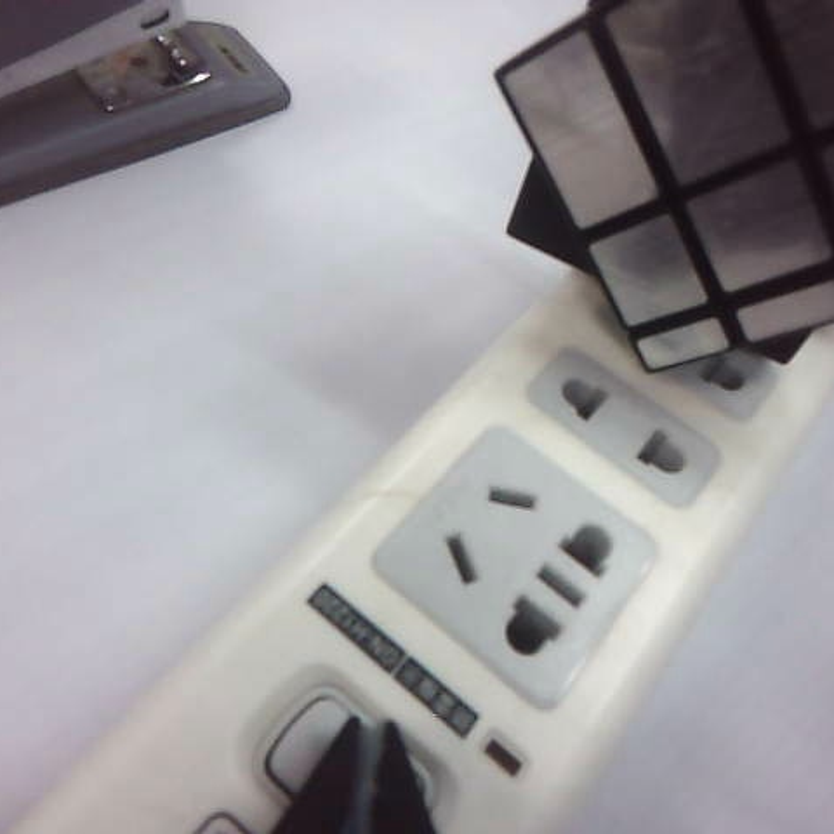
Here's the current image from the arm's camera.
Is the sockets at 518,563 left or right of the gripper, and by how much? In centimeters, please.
Right by 2.0 centimeters.
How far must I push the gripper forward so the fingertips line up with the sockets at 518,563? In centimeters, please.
3.2 centimeters.
